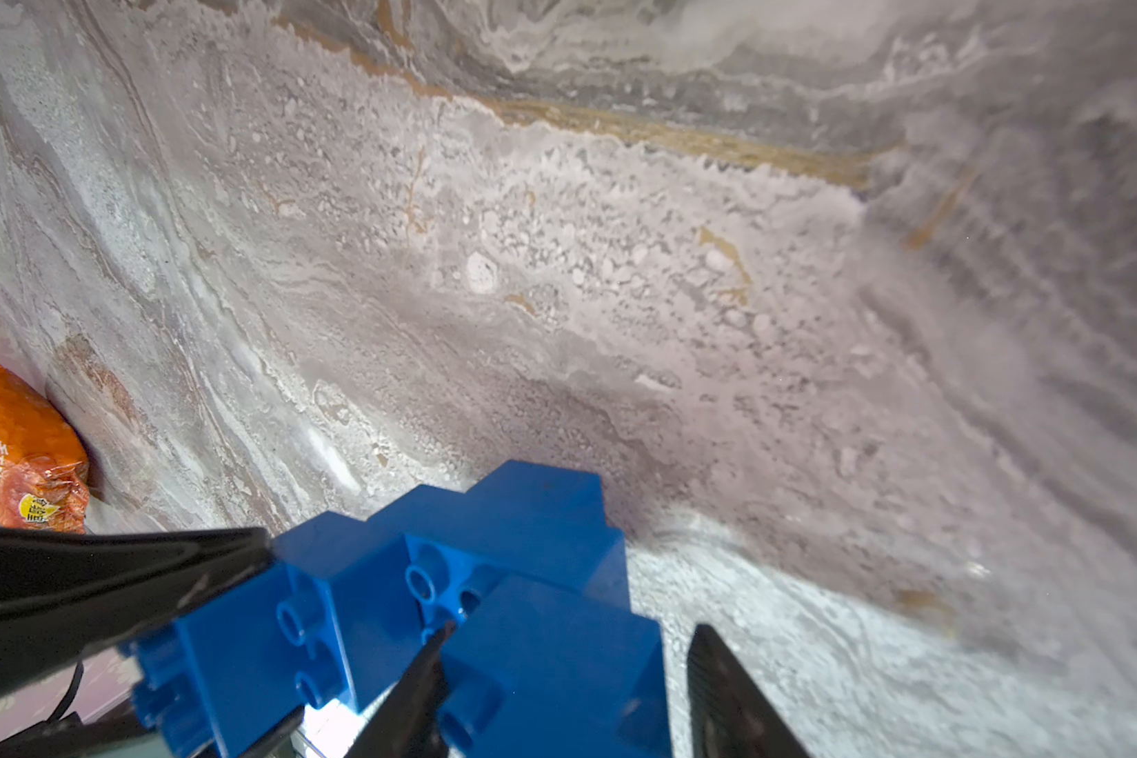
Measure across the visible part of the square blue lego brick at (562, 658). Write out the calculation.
True size ≈ 3.5 cm
Edges: (462, 627), (664, 690)
Size in the image = √((664 - 462)² + (690 - 627)²) = 212 px
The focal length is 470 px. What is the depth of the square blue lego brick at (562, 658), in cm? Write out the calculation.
Distance from the camera = focal length · true size / size in the image = 470 · 3.5 / 212 = 7.8 cm
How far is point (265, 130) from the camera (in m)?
0.151
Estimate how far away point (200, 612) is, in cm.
9.0
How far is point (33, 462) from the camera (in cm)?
36.6
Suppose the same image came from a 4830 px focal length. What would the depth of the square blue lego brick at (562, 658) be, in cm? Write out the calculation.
Distance from the camera = focal length · true size / size in the image = 4830 · 3.5 / 212 = 79.7 cm
